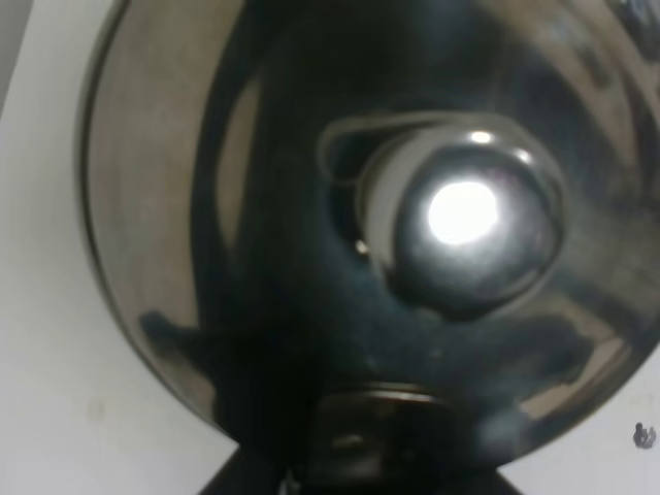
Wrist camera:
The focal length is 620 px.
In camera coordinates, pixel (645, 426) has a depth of 29cm.
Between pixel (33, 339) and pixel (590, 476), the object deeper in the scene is pixel (33, 339).
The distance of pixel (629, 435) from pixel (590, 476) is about 3cm.
